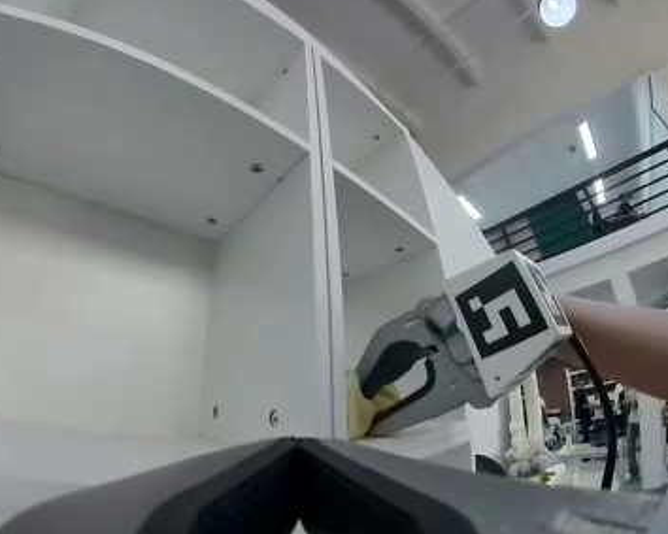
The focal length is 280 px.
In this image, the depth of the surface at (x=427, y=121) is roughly 4.229 m.
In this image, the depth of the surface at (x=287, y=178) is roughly 0.324 m.
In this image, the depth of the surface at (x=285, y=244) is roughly 0.287 m.
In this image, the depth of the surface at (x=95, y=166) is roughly 0.266 m.
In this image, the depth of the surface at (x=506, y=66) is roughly 3.570 m.
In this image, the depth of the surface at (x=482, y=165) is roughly 3.936 m.
